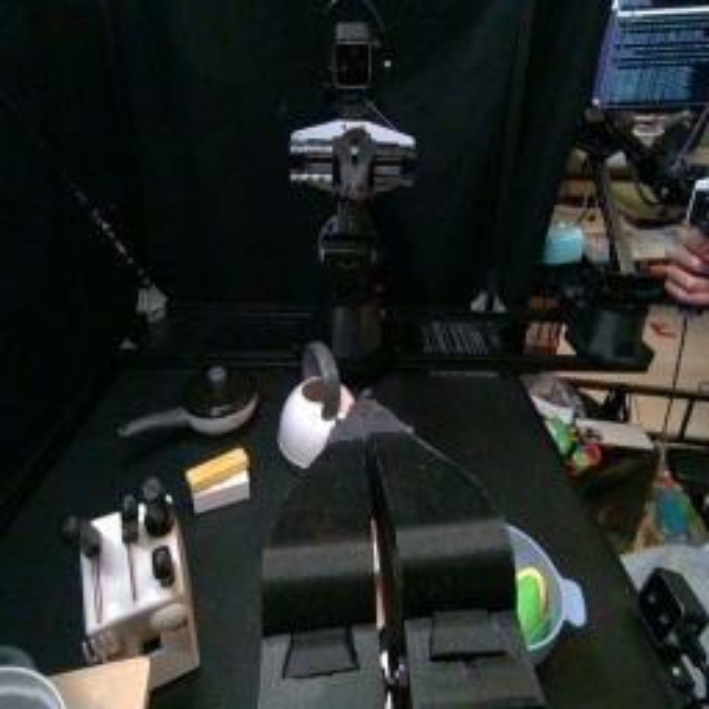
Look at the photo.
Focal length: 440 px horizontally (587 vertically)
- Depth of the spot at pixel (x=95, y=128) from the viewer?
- 673 mm.
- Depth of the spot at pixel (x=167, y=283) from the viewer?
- 860 mm.
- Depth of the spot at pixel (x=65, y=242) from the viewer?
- 602 mm.
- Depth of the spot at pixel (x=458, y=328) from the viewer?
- 841 mm.
